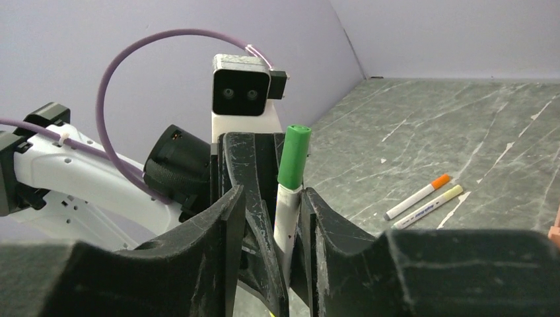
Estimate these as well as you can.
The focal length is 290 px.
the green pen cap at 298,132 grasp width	0.4 inches
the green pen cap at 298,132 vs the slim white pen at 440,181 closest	the green pen cap
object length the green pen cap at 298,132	1.2 inches
